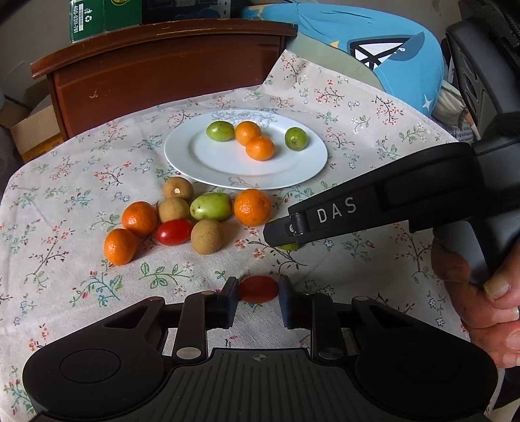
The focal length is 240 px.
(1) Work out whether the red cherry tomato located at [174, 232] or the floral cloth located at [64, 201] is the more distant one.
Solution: The floral cloth
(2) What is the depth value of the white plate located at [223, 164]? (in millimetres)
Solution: 264 mm
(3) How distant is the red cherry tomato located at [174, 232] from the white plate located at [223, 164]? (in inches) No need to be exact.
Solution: 4 in
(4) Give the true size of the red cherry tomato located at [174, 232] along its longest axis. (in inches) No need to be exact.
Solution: 1 in
